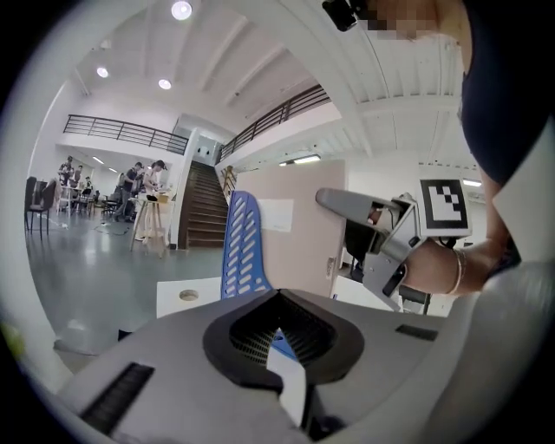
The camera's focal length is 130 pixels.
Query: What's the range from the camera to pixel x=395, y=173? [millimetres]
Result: 1949 mm.
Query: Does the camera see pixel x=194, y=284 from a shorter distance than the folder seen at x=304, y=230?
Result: No.
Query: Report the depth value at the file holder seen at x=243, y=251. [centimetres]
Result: 26.8 cm.
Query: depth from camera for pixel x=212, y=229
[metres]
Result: 2.710 m.
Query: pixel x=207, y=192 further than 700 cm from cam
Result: No.
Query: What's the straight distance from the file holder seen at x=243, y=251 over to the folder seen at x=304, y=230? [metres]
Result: 0.142 m.
